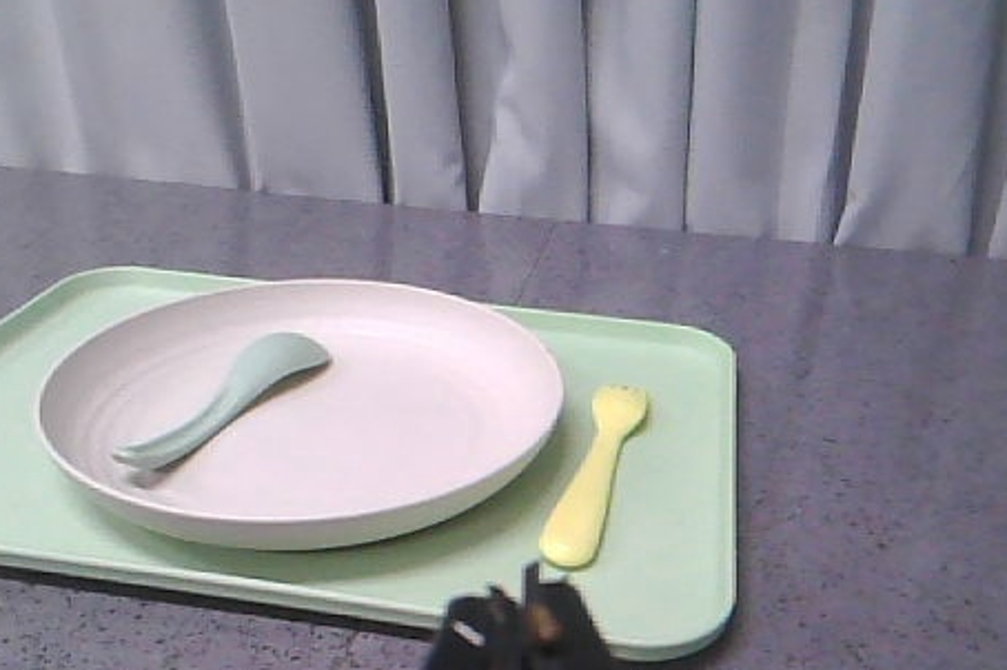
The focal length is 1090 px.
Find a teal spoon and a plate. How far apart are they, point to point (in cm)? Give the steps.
Teal spoon: pixel (278, 356), depth ≈ 52.9 cm
Plate: pixel (438, 400), depth ≈ 52.5 cm
Offset in the image plane ≈ 8.0 cm
Depth offset = 52.9 − 52.5 = 0.4 cm
Distance = √(offset in the image plane² + depth offset²) = √(8.0² + 0.4²) = 8.0 cm
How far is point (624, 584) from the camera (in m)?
0.407
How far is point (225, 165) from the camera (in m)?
0.835
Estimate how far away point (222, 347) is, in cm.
55.4
